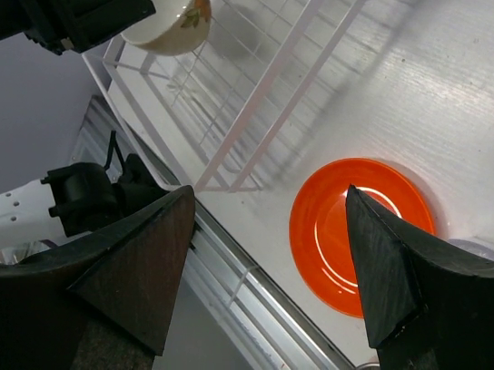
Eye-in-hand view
Q: Should you shift left or right to be lined up with the orange-red plate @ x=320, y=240? Answer in a sentence.
A: With respect to the fingers, the orange-red plate is located on the right.
Q: Left or right: where is the cream brown-banded cup relative to the jaws? Answer in a sentence.
A: To line up with the cream brown-banded cup, the gripper must shift left.
